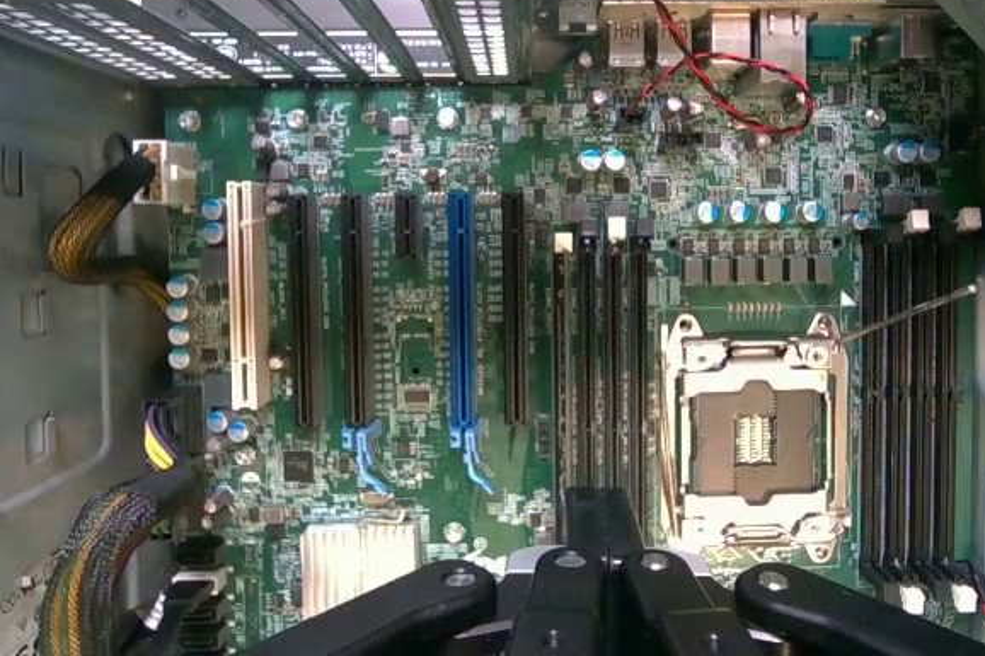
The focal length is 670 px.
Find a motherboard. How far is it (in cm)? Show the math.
Position in the image: (460, 305)
Edge pixels: (172, 346), (969, 317)
Apparent span = √((969 - 172)² + (346 - 317)²) = 798 px
Physical span ≈ 31.8 cm
Depth = focal length × physical span / apparent span = 670 × 31.8 / 798 = 26.7 cm
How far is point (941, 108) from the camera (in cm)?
26.7
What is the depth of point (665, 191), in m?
0.265
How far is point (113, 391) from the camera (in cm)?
23.7
